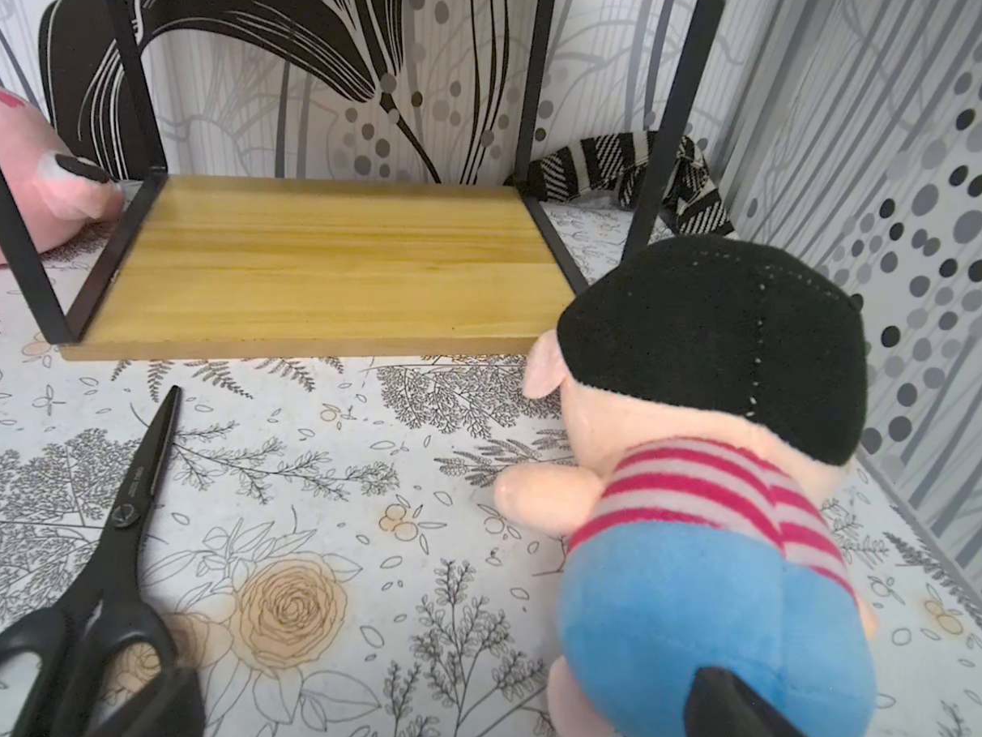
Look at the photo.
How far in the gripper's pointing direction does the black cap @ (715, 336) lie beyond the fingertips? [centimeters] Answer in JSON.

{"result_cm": 11.0}

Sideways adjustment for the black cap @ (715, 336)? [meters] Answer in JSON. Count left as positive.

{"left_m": -0.090}

